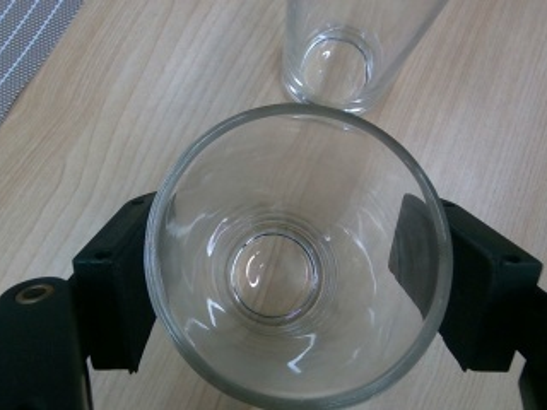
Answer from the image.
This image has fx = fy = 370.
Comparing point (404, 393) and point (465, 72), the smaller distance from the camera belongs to point (404, 393).
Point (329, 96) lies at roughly 0.192 meters from the camera.
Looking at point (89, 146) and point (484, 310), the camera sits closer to point (484, 310).
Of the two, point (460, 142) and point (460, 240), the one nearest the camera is point (460, 240).
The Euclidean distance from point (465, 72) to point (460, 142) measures 0.043 meters.
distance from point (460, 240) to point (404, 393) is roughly 0.122 meters
